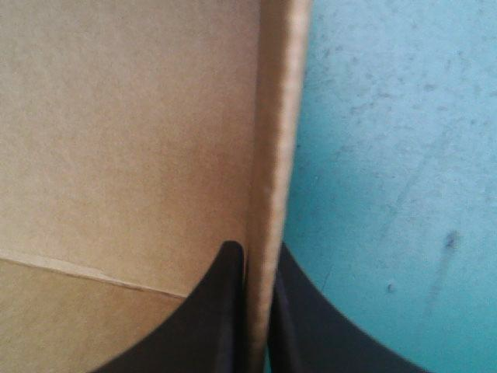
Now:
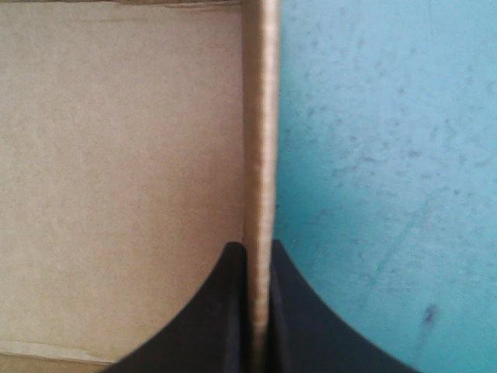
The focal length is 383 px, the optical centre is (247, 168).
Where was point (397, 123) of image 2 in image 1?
[411, 58]
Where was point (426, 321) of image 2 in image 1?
[447, 247]
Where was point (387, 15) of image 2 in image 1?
out of view
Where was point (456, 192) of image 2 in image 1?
[472, 122]
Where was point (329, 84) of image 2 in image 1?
[344, 25]
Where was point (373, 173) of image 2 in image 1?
[390, 109]
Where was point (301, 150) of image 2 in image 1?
[320, 91]
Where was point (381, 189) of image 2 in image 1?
[399, 124]
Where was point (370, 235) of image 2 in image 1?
[389, 168]
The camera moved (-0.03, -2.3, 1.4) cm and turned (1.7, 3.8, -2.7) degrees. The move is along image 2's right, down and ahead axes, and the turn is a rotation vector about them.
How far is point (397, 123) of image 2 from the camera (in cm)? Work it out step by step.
Same point in image 1: (411, 58)
Lens distortion: small
Corrected for the turn = (411, 58) rotated by (-1.7, -3.8, 2.7) degrees = (385, 80)
Disparity in y = 80 - 123 = -43 px
Pixels from centre = 80 - 168 = -88 px
Depth = (focal length · move down - pixels from centre · move ahead) / disparity = (383 · (-2.3) - (-88) · 1.4) / (-43) = (-880.9 - (-123.2)) / (-43) = -757.7 / (-43) = 17.6 cm
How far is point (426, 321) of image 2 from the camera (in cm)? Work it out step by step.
Same point in image 1: (447, 247)
Lens distortion: small
Corrected for the turn = (447, 247) rotated by (-1.7, -3.8, 2.7) degrees = (413, 265)
Disparity in y = 265 - 321 = -56 px
Pixels from centre = 265 - 168 = 97 px
Depth = (focal length · move down - pixels from centre · move ahead) / disparity = (383 · (-2.3) - 97 · 1.4) / (-56) = (-880.9 - 135.8) / (-56) = -1016.7 / (-56) = 18.2 cm
